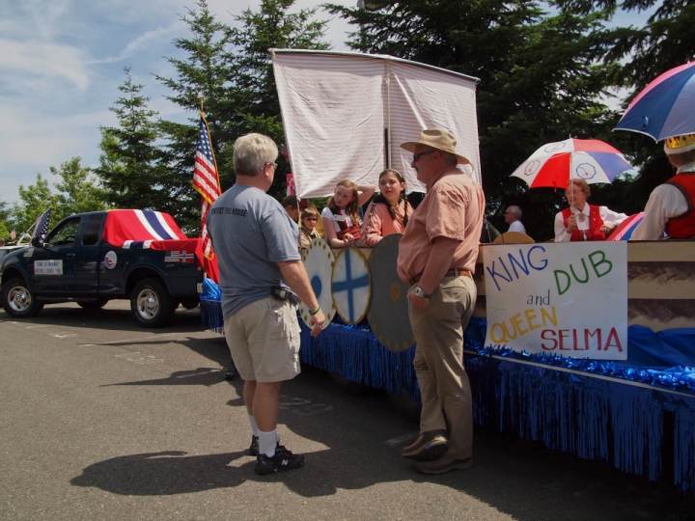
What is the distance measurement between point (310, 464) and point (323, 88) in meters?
3.58

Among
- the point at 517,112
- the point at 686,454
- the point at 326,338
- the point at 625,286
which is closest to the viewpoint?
the point at 686,454

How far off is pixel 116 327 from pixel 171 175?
15.4 metres

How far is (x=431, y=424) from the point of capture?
3.31 metres

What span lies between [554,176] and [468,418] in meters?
3.96

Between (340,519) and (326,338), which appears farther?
(326,338)

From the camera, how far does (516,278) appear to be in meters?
3.33

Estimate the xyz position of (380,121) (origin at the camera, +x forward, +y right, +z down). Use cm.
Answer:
(584, 35, -145)

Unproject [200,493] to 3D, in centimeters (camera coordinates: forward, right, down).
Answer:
(307, -81, 128)

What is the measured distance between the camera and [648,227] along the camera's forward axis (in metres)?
3.12

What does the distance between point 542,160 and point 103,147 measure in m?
24.8

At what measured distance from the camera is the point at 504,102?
449 inches

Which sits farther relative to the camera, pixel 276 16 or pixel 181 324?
pixel 276 16

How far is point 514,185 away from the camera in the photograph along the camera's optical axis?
1156cm

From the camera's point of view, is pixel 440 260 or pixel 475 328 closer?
pixel 440 260

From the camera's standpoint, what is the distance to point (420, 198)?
13.6 meters

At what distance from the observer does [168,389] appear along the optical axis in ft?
17.3

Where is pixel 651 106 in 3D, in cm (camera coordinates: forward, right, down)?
(331, 179, -91)

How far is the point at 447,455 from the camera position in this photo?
326 cm

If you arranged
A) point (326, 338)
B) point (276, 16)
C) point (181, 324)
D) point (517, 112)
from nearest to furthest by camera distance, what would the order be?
1. point (326, 338)
2. point (181, 324)
3. point (517, 112)
4. point (276, 16)

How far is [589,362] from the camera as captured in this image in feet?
9.57

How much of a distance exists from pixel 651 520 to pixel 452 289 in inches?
57.3

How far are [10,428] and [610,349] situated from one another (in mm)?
4175
